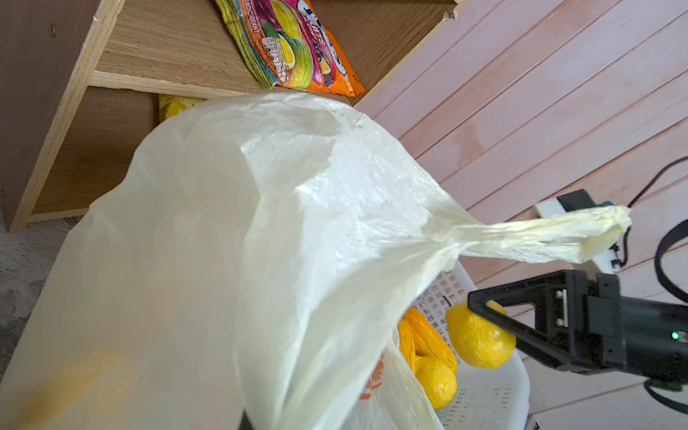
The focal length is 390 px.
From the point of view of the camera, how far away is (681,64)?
0.653m

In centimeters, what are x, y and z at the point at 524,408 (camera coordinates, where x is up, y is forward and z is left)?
(-21.1, 53.1, -20.6)

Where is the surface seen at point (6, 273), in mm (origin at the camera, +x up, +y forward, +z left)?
(-43, 255, 257)

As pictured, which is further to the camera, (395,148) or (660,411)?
(660,411)

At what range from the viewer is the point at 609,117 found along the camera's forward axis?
69.9 cm

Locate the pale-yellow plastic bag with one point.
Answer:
(208, 270)

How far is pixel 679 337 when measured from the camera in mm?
349

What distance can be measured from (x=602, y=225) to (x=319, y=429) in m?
0.228

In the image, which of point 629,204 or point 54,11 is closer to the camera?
point 54,11

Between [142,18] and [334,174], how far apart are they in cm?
21.5

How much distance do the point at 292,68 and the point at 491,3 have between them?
1.917 ft

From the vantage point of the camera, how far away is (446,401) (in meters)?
0.524

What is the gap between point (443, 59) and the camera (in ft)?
2.653

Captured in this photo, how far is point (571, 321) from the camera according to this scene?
35.5 cm

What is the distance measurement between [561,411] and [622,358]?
50.8 cm

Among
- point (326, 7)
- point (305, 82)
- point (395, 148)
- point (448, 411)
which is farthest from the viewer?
point (448, 411)

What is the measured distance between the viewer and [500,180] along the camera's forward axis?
2.571 ft

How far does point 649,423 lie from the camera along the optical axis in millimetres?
713
